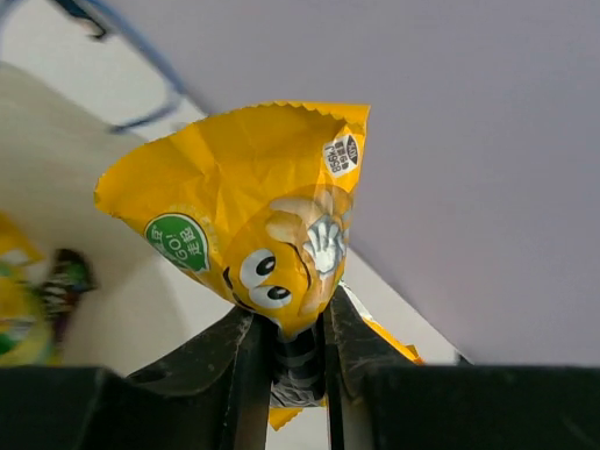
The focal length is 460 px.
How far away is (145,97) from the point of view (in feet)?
2.198

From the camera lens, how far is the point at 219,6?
58.3cm

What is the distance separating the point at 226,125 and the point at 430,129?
55.4cm

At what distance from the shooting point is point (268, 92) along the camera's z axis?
2.150 feet

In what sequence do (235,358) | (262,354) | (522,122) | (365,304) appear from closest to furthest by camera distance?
1. (235,358)
2. (262,354)
3. (522,122)
4. (365,304)

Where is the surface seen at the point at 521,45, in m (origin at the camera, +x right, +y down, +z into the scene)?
(0.245, -0.198, 0.500)

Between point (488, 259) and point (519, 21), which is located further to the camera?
point (488, 259)

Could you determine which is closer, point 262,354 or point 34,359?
point 262,354

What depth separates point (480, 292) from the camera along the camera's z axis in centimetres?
82.4

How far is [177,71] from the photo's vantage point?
26.75 inches

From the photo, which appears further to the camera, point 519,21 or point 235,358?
point 519,21

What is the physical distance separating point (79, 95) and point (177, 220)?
586mm

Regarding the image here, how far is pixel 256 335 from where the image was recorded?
108 mm

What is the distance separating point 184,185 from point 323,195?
0.031m

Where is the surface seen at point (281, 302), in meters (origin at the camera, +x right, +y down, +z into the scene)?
(-0.004, 0.018, 0.103)

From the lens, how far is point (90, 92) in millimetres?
616

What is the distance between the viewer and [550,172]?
1.968 feet

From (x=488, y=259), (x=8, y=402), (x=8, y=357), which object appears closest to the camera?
(x=8, y=402)

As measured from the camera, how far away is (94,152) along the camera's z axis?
12.85 inches

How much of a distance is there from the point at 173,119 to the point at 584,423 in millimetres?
711

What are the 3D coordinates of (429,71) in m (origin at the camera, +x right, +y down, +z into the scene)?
(0.158, -0.186, 0.555)

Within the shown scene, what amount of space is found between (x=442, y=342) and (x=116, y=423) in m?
0.982

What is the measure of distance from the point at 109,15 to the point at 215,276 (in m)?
0.666
